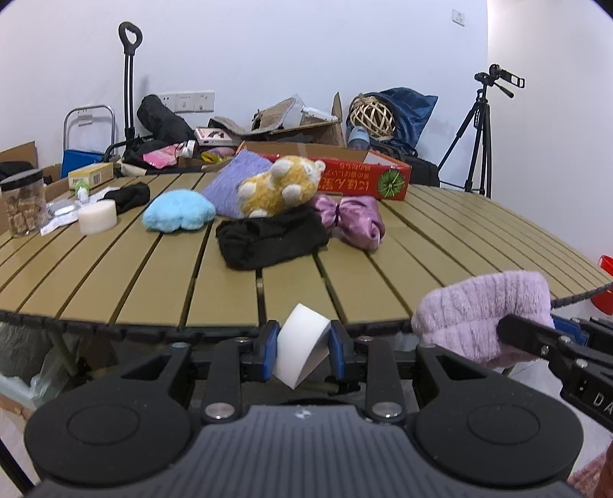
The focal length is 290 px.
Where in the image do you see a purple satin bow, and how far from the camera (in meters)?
[351,218], 0.318 meters

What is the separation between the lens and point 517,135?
131.5 cm

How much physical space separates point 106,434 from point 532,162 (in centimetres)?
192.6

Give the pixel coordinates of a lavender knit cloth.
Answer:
[238,180]

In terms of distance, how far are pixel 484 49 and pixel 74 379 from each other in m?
2.097

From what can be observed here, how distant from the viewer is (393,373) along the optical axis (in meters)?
0.076

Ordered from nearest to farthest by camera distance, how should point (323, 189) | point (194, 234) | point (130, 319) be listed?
point (130, 319) < point (194, 234) < point (323, 189)

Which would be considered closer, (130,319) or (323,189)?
(130,319)

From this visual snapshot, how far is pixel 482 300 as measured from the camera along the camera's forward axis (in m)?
0.151

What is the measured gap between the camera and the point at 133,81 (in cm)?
91.2

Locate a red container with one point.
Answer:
(603, 302)

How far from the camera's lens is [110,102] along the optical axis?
3.017 ft

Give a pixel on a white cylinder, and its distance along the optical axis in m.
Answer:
(98, 217), 0.307 m

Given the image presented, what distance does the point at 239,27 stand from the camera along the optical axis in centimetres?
90.7

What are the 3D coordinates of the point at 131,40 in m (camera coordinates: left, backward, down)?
(0.680, -0.721, -0.849)

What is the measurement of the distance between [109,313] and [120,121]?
3.966 feet

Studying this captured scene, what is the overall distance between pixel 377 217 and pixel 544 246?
1.376 feet

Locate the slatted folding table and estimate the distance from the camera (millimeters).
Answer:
(161,276), 242 millimeters

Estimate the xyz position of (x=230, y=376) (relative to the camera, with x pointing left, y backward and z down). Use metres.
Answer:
(0.021, -0.075, 0.034)

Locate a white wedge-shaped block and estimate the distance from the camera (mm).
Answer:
(301, 354), 133 mm

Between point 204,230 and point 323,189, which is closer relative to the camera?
point 204,230

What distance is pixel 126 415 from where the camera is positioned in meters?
0.049

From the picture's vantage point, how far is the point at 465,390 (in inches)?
2.40
